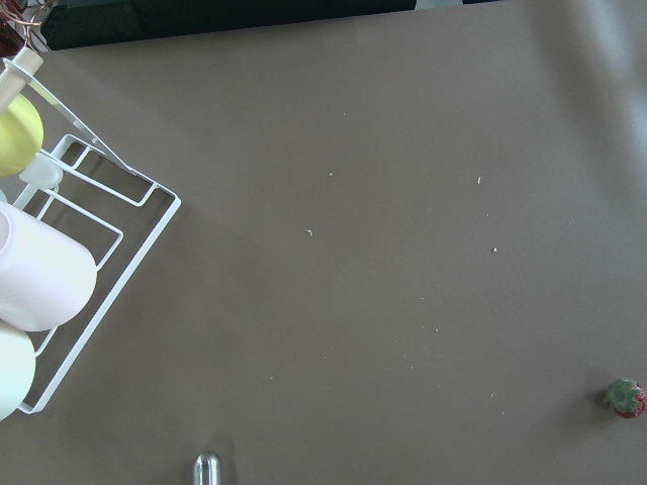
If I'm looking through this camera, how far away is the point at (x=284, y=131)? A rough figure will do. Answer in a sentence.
It's 48 cm away.
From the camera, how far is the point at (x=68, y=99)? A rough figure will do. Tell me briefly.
48 cm or so.
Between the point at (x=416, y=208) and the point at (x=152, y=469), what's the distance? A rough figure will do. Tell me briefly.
Somewhere around 33 cm.
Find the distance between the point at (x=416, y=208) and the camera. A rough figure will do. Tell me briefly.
Looks like 46 cm.
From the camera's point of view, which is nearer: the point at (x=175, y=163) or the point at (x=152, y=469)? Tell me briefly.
The point at (x=152, y=469), by the look of it.
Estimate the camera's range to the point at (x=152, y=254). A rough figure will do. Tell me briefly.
Depth: 44 cm.
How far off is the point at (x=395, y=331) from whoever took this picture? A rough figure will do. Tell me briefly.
About 43 cm.
